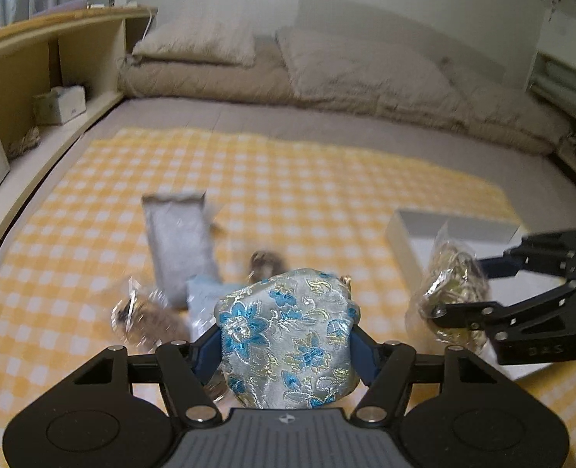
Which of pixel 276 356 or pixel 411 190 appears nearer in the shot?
pixel 276 356

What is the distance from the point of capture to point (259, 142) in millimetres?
583

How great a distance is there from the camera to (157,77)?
69.7cm

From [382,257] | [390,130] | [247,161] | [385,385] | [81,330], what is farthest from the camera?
[390,130]

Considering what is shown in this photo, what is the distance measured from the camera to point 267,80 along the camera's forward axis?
0.775 metres

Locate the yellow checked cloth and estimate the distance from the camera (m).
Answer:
(325, 196), 0.478 m

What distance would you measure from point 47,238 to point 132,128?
1.212ft

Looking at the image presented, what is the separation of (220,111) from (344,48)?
0.519 metres

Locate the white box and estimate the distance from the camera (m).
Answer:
(403, 235), 0.356 m

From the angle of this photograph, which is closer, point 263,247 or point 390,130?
point 263,247

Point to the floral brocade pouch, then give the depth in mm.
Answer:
(287,335), 128 mm

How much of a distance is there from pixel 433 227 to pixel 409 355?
383mm

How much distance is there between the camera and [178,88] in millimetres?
726

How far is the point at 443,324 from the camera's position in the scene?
0.177 metres

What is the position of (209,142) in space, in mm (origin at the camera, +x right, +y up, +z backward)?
(-156, 187, -550)

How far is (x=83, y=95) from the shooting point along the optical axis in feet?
1.787

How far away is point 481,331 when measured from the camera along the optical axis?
157mm

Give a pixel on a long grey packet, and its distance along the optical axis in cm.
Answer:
(179, 243), 29.3 cm

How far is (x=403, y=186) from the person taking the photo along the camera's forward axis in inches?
21.45

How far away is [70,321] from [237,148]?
1.416ft

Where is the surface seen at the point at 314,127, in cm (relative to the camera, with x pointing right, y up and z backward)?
(6.9, 27.5, -70.8)

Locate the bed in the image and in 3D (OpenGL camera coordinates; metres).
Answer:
[325,123], at (0.102, 0.304, -0.745)
